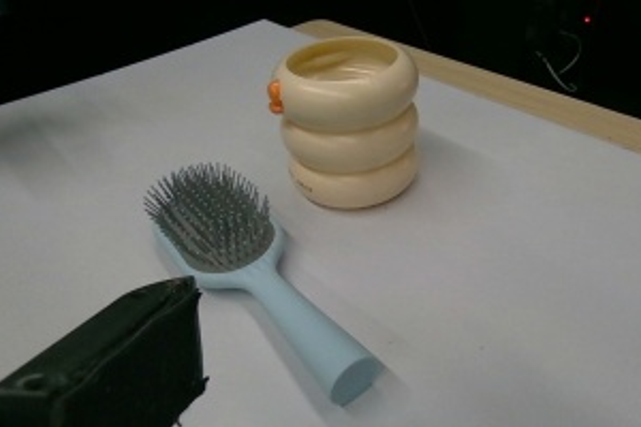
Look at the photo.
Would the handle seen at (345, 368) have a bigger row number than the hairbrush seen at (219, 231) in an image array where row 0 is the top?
Yes.
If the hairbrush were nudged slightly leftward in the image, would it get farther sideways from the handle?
Yes.
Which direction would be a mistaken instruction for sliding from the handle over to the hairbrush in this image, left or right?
Right.
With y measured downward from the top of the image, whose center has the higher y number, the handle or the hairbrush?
The handle.
